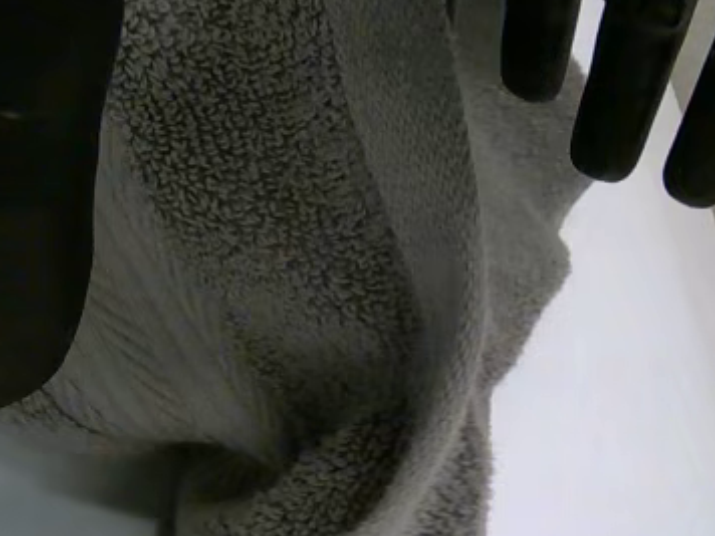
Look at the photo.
i need the depth for the surface at [571, 324]
around 18 inches
What's the z-distance of the surface at [629, 350] from the camera?
around 20 inches
Quick check: how far is the surface at [635, 193] from the surface at [661, 312]?
around 4 inches
Quick one: the surface at [635, 193] nearer the lens than the surface at [661, 374]?
no
